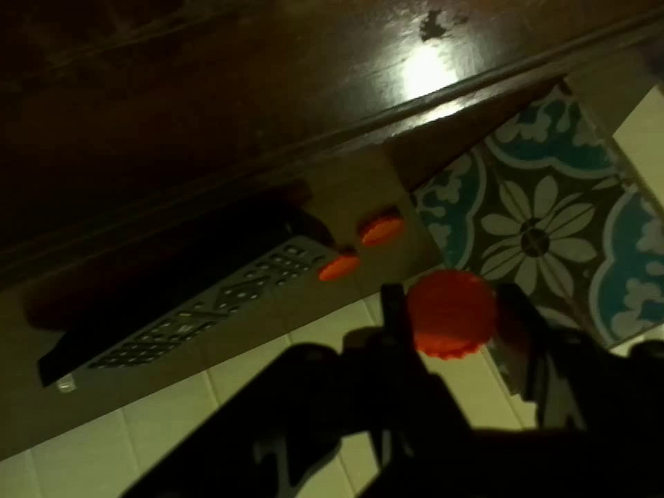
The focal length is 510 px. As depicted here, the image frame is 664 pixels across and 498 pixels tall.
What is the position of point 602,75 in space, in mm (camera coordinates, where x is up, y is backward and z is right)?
(96, -272, 149)

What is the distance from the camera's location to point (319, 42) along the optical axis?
0.179 meters

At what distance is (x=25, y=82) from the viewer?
150mm

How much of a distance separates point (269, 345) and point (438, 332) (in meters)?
0.357

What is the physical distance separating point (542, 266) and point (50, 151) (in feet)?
0.728

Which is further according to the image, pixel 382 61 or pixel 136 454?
pixel 136 454

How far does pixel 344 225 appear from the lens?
1.024 ft

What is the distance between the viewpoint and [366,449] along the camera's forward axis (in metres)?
0.471

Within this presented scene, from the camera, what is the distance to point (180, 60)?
163 millimetres

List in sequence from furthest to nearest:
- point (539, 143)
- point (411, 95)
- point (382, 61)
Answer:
1. point (539, 143)
2. point (411, 95)
3. point (382, 61)

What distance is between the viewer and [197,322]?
0.278m

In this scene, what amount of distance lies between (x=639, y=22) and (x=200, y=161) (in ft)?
0.740

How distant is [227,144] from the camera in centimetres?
20.8

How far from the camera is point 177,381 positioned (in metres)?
0.474

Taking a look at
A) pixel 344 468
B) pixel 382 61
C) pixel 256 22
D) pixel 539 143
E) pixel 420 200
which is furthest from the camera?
pixel 344 468

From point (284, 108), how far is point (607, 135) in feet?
0.536

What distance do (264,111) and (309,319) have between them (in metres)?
0.304

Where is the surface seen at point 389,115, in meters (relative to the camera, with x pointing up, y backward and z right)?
(0.061, -0.231, 0.026)

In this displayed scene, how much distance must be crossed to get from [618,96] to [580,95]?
76 mm

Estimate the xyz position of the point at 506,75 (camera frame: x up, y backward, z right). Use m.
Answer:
(0.083, -0.239, 0.084)

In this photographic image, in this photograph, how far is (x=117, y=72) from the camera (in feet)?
0.520

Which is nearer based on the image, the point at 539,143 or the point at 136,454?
the point at 539,143

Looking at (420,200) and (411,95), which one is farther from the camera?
(420,200)
